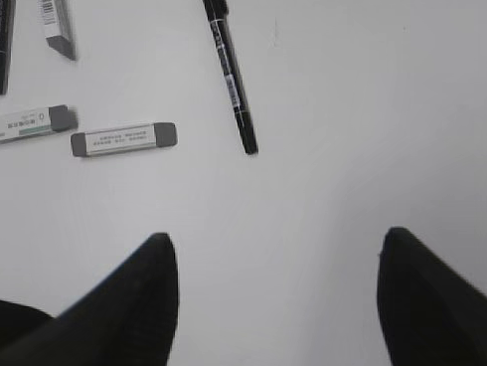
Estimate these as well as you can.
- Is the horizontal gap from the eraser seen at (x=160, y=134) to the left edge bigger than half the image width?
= no
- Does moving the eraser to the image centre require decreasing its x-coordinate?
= no
